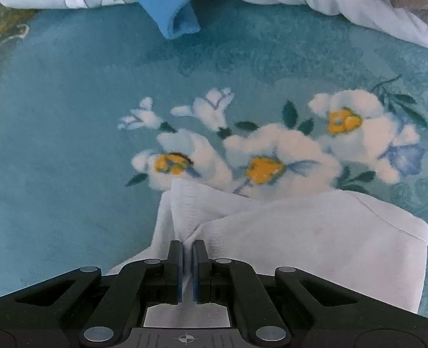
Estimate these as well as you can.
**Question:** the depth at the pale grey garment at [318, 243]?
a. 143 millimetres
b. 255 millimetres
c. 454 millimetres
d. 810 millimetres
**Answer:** a. 143 millimetres

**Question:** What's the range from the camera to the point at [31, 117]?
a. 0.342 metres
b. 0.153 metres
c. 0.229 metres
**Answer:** c. 0.229 metres

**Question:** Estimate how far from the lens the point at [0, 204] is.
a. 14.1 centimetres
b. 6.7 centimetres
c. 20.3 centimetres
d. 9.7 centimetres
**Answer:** c. 20.3 centimetres

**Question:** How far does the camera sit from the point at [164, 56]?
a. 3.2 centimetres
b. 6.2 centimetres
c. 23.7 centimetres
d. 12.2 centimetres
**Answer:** c. 23.7 centimetres

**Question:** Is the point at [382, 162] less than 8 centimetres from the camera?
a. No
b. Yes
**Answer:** a. No

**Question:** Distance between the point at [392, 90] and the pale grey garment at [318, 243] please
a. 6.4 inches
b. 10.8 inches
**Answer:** a. 6.4 inches

